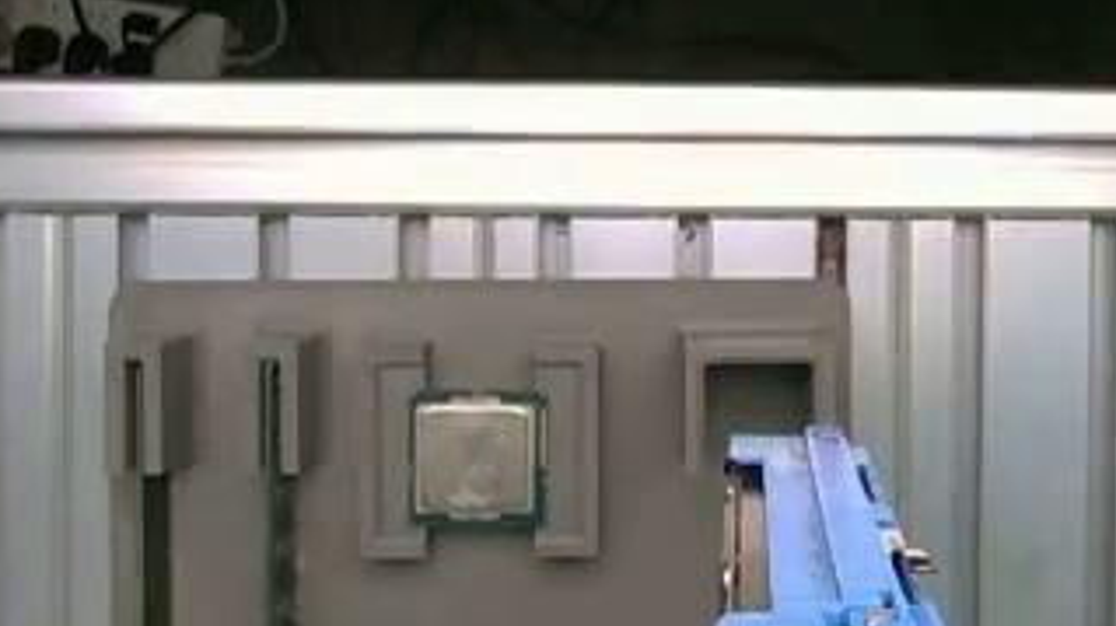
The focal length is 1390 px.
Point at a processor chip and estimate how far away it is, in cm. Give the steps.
Position in the image: (477, 445)
Edge pixels: (414, 458), (540, 458)
Span in pixels = 540 - 414 = 126 px
Actual span ≈ 3.4 cm
Distance = focal length · actual span / span in pixels = 1390 · 3.4 / 126 = 37.5 cm
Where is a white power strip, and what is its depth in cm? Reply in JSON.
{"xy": [1, 1], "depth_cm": 119.0}
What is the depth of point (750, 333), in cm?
37.6
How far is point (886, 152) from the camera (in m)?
0.398
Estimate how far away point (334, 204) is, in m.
0.390
